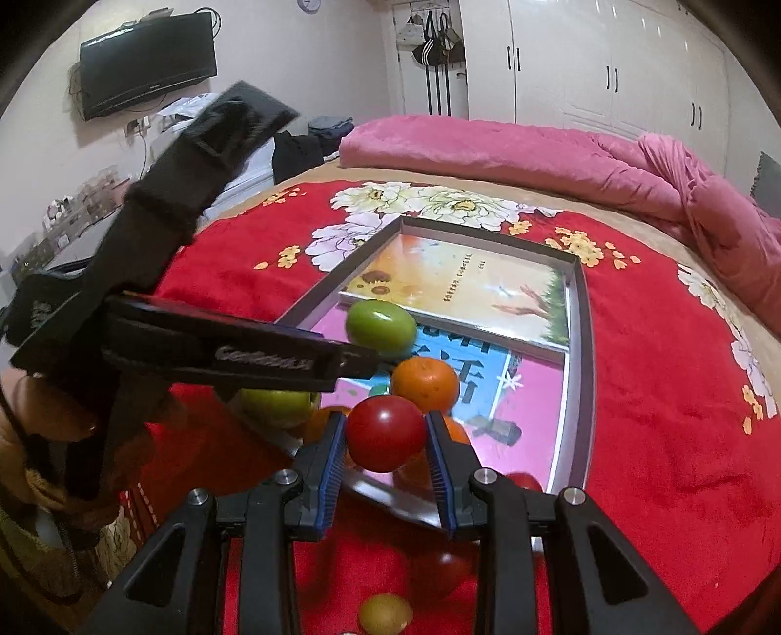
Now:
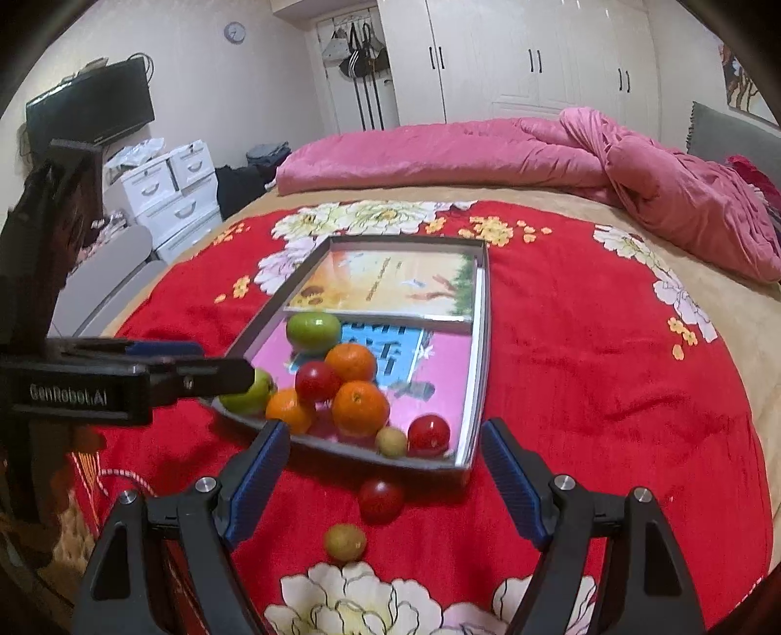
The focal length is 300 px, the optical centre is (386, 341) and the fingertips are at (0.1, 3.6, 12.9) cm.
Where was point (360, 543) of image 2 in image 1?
[406, 623]
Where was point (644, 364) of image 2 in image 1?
[721, 434]
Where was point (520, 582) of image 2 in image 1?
out of view
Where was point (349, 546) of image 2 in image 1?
[393, 627]
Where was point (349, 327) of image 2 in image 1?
[420, 330]
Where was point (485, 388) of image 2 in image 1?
[585, 443]
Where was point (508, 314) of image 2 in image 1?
[605, 351]
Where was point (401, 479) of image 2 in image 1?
[470, 552]
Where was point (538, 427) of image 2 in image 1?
[625, 496]
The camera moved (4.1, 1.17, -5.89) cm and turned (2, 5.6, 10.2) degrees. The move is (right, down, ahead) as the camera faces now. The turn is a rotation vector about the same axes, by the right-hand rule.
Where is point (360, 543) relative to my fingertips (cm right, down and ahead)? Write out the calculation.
Match in image 1: (406, 623)
Lens distortion: too large to triangulate
Estimated depth ≈ 15.2 cm
Right of the camera ≈ -1.6 cm
Down from the camera ≈ 12.3 cm
Offset = (right, down, depth) - fingertips = (-1.6, 12.3, 15.2) - (0.1, 3.6, 12.9) = (-1.7, 8.7, 2.3) cm
Between the fingers? no
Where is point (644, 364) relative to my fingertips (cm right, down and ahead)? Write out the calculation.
Match in image 1: (721, 434)
Lens distortion: too large to triangulate
Estimated depth ≈ 20.4 cm
Right of the camera ≈ 24.3 cm
Down from the camera ≈ 2.1 cm
Offset = (right, down, depth) - fingertips = (24.3, 2.1, 20.4) - (0.1, 3.6, 12.9) = (24.2, -1.5, 7.5) cm
Between the fingers? no
